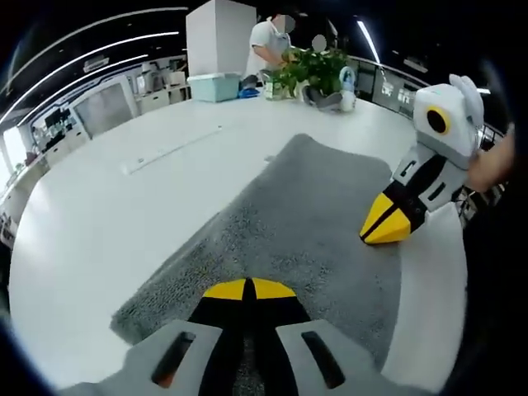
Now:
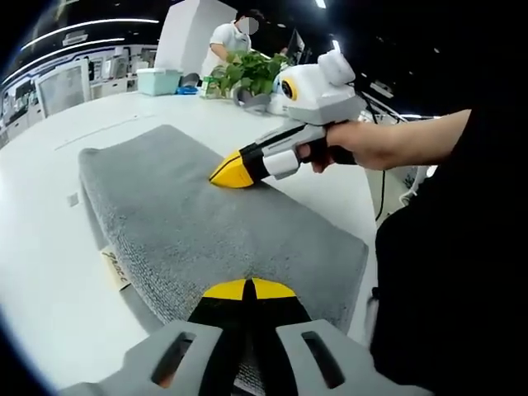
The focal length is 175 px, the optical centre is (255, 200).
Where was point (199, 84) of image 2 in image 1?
[258, 85]
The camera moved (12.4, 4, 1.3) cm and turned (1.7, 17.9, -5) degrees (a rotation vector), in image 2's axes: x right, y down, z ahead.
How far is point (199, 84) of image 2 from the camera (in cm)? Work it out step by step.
In image 1: (258, 85)
Lens distortion: too large to triangulate
Depth ≈ 74.0 cm
